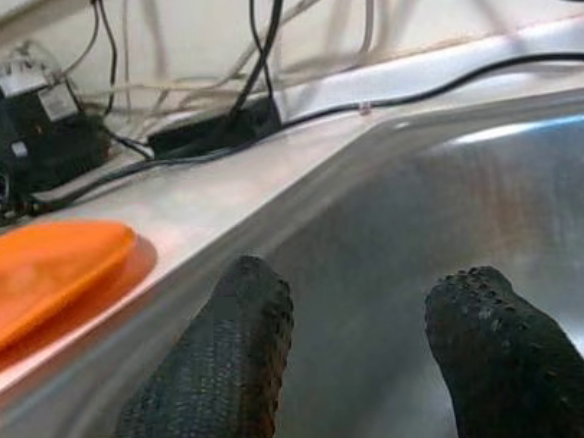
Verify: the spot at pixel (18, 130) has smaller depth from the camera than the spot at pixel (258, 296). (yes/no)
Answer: No
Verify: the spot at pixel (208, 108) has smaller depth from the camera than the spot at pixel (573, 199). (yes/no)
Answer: No
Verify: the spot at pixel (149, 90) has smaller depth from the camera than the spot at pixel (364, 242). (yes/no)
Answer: No
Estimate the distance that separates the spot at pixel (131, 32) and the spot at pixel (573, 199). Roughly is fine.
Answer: 53 centimeters
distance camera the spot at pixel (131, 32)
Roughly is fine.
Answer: 68 centimeters
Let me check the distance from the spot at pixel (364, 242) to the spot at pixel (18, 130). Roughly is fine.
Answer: 50 centimeters
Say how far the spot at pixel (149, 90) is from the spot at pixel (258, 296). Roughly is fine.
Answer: 63 centimeters
